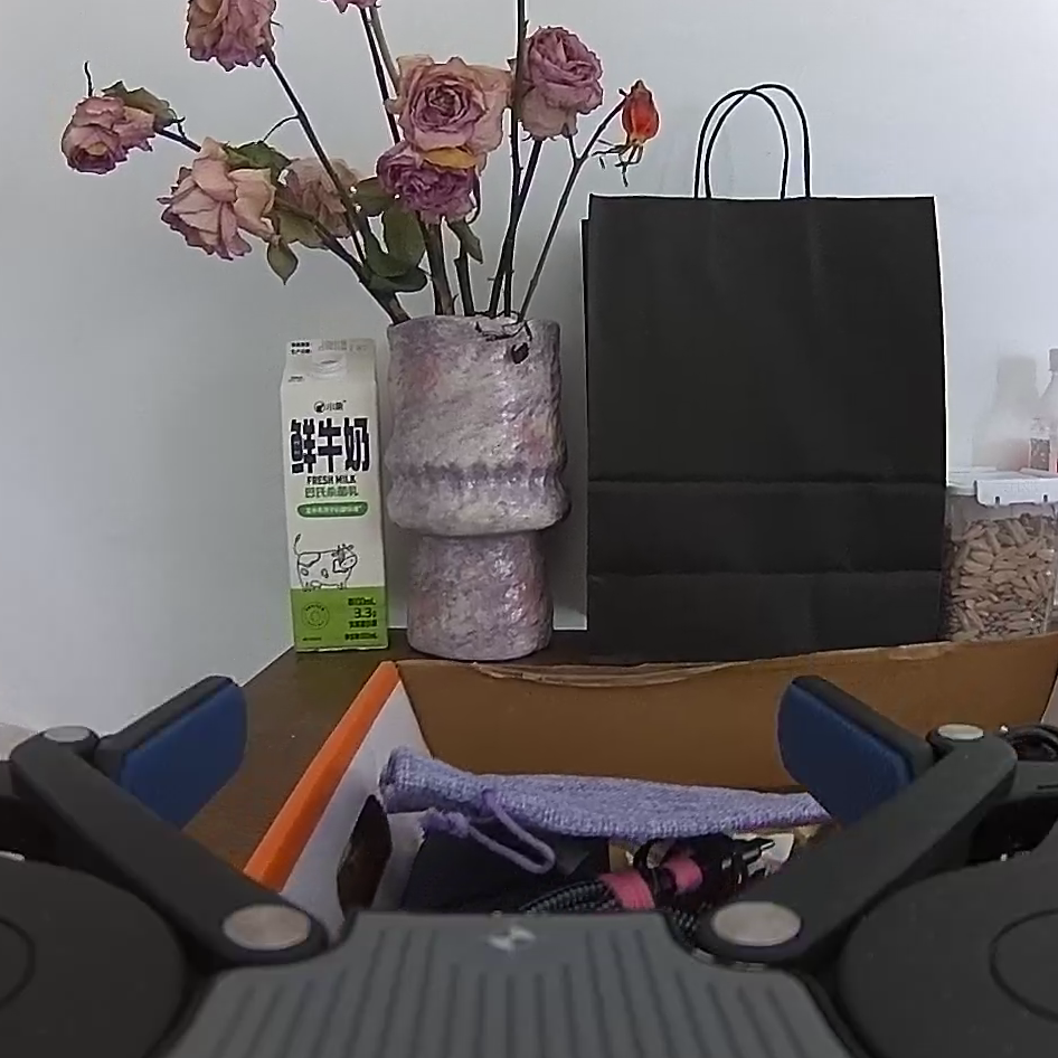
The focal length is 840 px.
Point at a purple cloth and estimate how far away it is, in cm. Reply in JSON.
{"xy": [530, 806], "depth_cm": 19.6}
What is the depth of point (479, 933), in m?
0.059
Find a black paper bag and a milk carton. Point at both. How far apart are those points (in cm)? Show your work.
Black paper bag: pixel (766, 342), depth ≈ 54.4 cm
Milk carton: pixel (331, 513), depth ≈ 59.8 cm
Difference across the image ≈ 32.6 cm
Depth difference = 59.8 - 54.4 = 5.4 cm
Straight-line distance = √(difference across the image² + depth difference²) = √(32.6² + 5.4²) = 33.0 cm
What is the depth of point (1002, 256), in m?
0.608
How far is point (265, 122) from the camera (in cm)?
66.9
